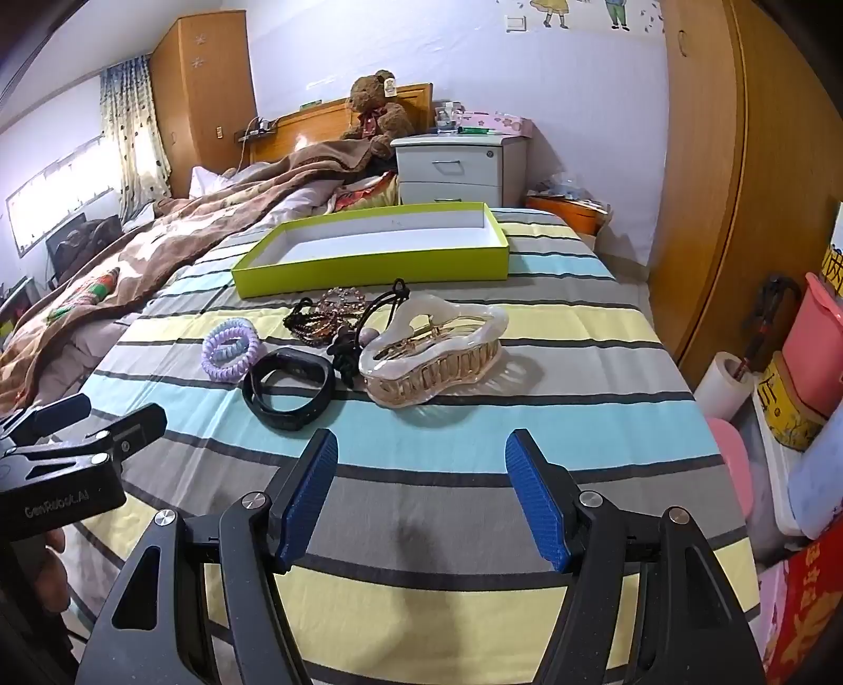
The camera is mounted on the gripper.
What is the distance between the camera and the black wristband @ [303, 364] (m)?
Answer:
The black wristband @ [303, 364] sits about 0.201 m away.
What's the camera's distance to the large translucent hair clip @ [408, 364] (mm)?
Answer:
The large translucent hair clip @ [408, 364] sits about 167 mm away.
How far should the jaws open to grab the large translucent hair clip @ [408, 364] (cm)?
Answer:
About 7.4 cm.
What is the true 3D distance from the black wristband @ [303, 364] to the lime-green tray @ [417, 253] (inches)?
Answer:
5.5 in
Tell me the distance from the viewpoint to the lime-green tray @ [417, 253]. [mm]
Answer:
Looks like 271 mm.
